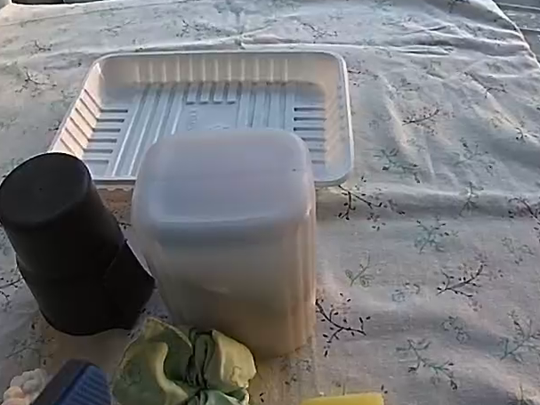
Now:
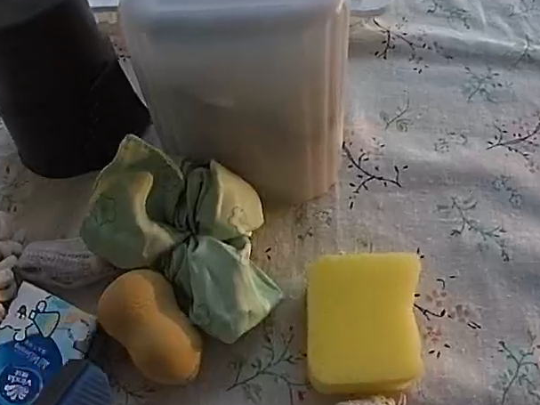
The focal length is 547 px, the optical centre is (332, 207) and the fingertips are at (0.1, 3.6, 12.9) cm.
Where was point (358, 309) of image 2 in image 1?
out of view
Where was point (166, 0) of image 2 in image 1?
[170, 212]
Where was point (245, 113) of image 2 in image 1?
[239, 297]
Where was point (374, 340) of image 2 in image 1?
out of view
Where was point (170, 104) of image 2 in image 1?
[177, 289]
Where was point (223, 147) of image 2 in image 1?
[221, 319]
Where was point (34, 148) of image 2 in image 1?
[60, 313]
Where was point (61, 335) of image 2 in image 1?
out of view
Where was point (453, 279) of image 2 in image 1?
out of view
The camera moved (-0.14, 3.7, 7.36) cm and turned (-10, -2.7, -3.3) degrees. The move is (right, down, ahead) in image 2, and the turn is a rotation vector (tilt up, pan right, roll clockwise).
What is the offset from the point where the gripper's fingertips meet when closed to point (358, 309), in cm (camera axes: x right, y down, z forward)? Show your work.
In image 1: out of view, so can't triangulate
Estimated depth ≈ 25.1 cm
Right of the camera = (x - centre x) · depth / focal length = (358 - 332) · 25.1 / 547 = 1.2 cm
Down from the camera = (y - centre y) · depth / focal length = (309 - 207) · 25.1 / 547 = 4.7 cm
From the fingertips = (right, down, depth) - fingertips = (1.2, 4.7, 25.1) - (0.1, 3.6, 12.9) = (1.1, 1.1, 12.2) cm
Between the fingers? no
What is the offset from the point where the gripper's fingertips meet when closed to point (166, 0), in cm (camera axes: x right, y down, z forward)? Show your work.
In image 1: (170, 212)
Lens distortion: too large to triangulate
Estimated depth ≈ 21.9 cm
Right of the camera ≈ -7.2 cm
Down from the camera ≈ -9.0 cm
From the fingertips = (right, down, depth) - fingertips = (-7.2, -9.0, 21.9) - (0.1, 3.6, 12.9) = (-7.3, -12.6, 9.0) cm
Between the fingers? no
